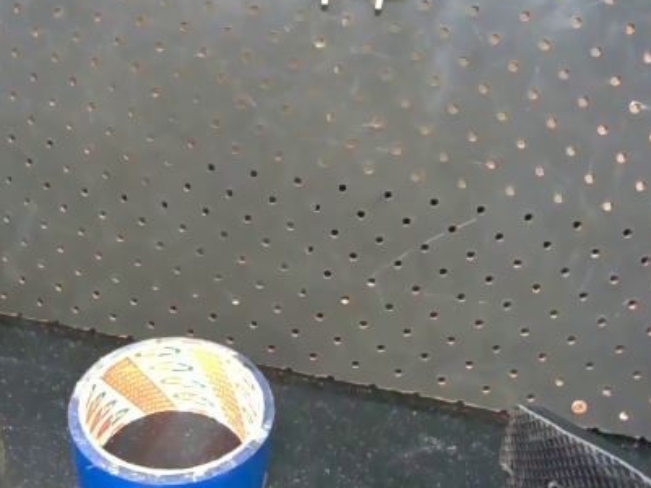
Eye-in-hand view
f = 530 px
To get my fingers lined up with the tape roll at pixel (172, 433), which way and how far do I move sideways? Reply in plain English.
1.8 in to the left.
The tape roll at pixel (172, 433): still ahead of the fingertips after they advance 10 in in the direction they face? Write 1 for yes and 0 for no.
0
